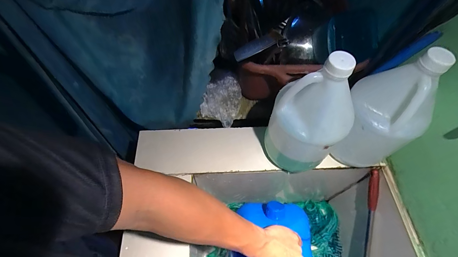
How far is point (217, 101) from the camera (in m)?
0.679
